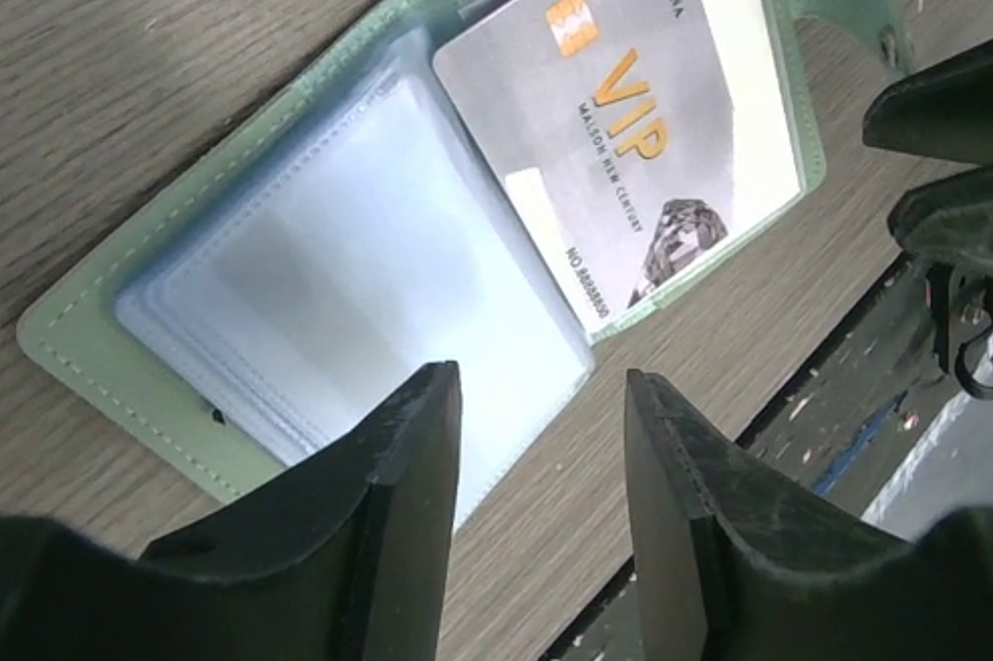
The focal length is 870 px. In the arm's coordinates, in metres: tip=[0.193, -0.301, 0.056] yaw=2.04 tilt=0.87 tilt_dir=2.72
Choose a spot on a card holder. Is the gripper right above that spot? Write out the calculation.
Card holder: pixel (99, 359)
Going straight down, the gripper lands at: (425, 321)
Gap right in the image ~ -0.057 m
Gap up in the image ~ 0.007 m (as if seen from straight overhead; perspective puts the point's pixel below the landing spot)
Image right, in the arm's axes = (cos(yaw), sin(yaw)) = (cos(2.04), sin(2.04)) = (-0.452, 0.892)
Image up, in the arm's axes = (-sin(yaw), cos(yaw)) = (-0.892, -0.452)
Move = gap right * image right + gap up * image up = -0.057 * (-0.452, 0.892) + 0.007 * (-0.892, -0.452) = (0.020, -0.054) m
Goal = tip + move = (0.193, -0.301) + (0.020, -0.054) = (0.213, -0.355) m
Distance to move = sqrt(0.020**2 + (-0.054)**2) = 0.058 m
Lined up (within 0.02 m)? 0.058 >= 0.02, so no
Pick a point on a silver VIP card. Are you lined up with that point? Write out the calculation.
Silver VIP card: pixel (581, 77)
Going straight down, the gripper lands at: (425, 321)
Gap right in the image ~ 0.032 m
Gap up in the image ~ 0.045 m
Image right, in the arm's axes = (cos(yaw), sin(yaw)) = (cos(2.04), sin(2.04)) = (-0.452, 0.892)
Image up, in the arm's axes = (-sin(yaw), cos(yaw)) = (-0.892, -0.452)
Move = gap right * image right + gap up * image up = 0.032 * (-0.452, 0.892) + 0.045 * (-0.892, -0.452) = (-0.055, 0.008) m
Goal = tip + move = (0.193, -0.301) + (-0.055, 0.008) = (0.138, -0.293) m
Distance to move = sqrt((-0.055)**2 + 0.008**2) = 0.056 m
Lined up (within 0.02 m)? 0.056 >= 0.02, so no
